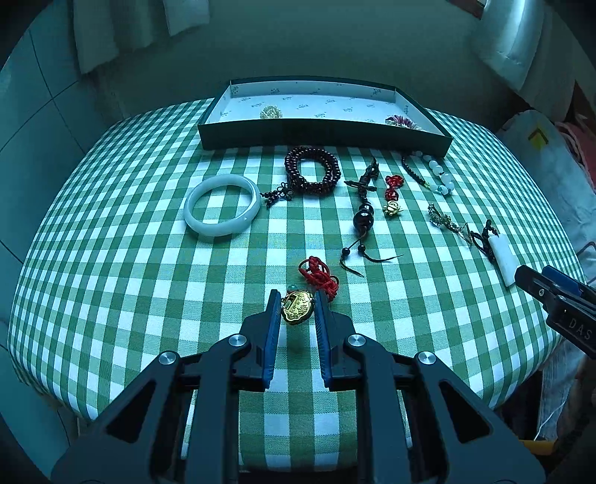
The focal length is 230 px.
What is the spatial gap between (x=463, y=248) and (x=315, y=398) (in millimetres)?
180

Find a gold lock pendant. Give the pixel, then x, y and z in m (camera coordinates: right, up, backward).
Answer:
[297, 307], at (0.000, -0.036, -0.121)

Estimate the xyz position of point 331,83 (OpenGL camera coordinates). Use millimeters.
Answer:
(63, 297, -351)

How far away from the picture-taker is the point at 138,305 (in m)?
0.136

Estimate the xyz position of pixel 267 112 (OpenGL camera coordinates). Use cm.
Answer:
(-4.2, 17.5, -27.4)

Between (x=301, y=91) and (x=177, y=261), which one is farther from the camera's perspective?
(x=301, y=91)

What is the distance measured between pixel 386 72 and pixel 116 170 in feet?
2.328

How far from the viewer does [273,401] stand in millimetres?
108

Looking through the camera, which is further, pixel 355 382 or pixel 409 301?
pixel 409 301

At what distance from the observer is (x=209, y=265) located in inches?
6.25

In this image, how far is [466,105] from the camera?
21.41 inches

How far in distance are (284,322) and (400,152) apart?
25.0cm

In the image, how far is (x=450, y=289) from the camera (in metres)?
0.152

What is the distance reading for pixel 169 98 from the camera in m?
0.527

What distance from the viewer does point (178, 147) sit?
0.827 ft

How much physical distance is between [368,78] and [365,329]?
2.261 ft

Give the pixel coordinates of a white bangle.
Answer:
(222, 205)

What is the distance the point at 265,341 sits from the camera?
8.0 centimetres

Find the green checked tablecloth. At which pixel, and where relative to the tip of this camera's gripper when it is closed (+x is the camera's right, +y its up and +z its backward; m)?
(149, 261), offset (-0.121, 0.019, -0.027)

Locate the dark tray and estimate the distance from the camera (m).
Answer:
(324, 132), 0.238 m
